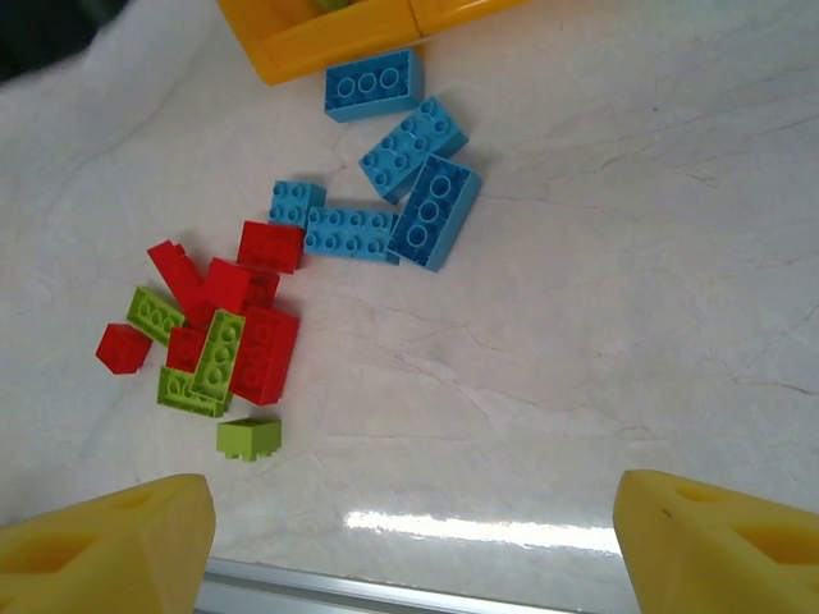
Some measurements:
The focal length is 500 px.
The gripper is over the lime green brick seen at (214,370) and must go to the blue brick seen at (393,163). Which way across the image should it move, left or right? right
Is the lime green brick seen at (214,370) inside a full-height crop that spans from the image's left edge to the gripper? yes
If a horizontal line sweeps down the photo from its top edge, which would it touch first, the lime green brick seen at (214,370) or the blue brick seen at (393,163)? the blue brick
